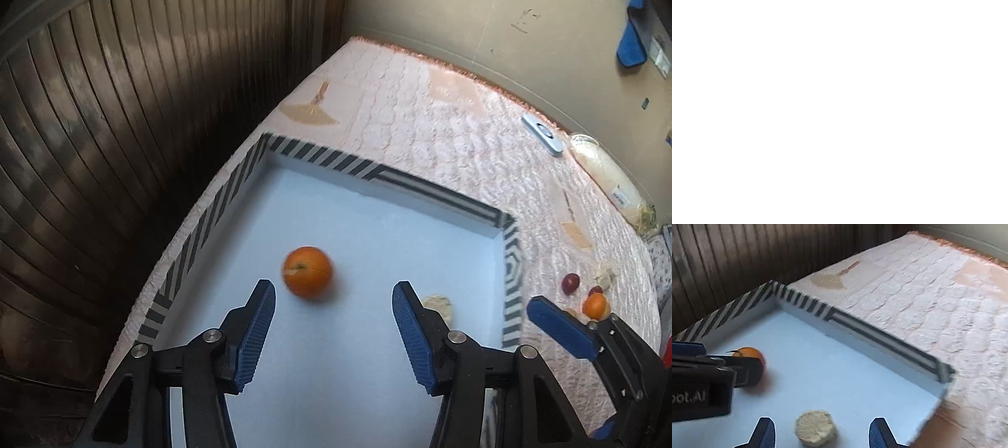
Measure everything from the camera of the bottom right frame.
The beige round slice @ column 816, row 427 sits 6 inches from the camera.
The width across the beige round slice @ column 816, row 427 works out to 1 inch.
